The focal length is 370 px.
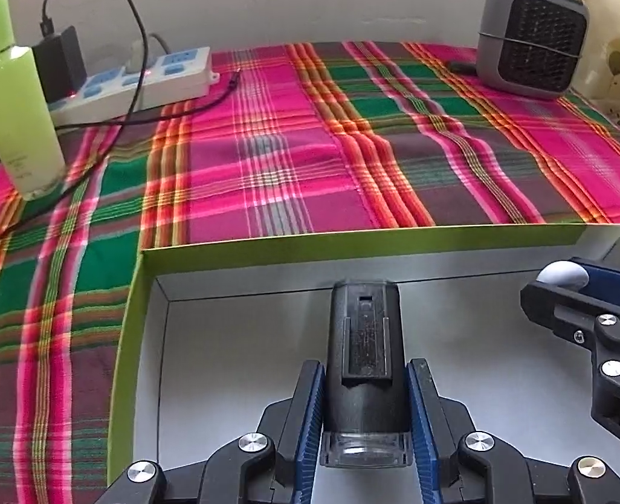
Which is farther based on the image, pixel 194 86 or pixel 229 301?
pixel 194 86

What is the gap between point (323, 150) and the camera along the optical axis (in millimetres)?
235

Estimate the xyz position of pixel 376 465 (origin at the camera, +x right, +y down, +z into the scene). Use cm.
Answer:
(1.8, 6.4, 9.8)

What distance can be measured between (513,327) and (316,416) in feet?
0.350

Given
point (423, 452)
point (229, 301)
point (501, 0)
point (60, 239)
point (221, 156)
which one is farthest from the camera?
point (501, 0)

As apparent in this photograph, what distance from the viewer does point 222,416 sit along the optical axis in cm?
13.0

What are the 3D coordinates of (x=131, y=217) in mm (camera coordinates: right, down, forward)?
(-107, -22, 203)

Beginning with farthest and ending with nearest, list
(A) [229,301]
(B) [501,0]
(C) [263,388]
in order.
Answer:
(B) [501,0]
(A) [229,301]
(C) [263,388]

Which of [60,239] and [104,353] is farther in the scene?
[60,239]

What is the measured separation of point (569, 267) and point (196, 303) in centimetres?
16.6

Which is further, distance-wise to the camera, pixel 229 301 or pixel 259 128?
pixel 259 128

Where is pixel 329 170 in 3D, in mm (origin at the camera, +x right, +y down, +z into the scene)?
(11, -51, 226)

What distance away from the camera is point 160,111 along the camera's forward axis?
0.289 metres

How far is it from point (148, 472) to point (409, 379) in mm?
78

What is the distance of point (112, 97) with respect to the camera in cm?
27.6

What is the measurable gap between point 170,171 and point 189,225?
56 millimetres

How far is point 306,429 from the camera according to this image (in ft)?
0.278

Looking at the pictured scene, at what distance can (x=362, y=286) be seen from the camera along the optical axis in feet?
0.452

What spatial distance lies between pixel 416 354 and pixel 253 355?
6.7 centimetres

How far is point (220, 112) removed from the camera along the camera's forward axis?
282 millimetres

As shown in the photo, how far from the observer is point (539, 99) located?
0.327 metres

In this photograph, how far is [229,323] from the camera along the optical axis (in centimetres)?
15.6

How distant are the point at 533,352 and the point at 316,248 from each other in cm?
10.7
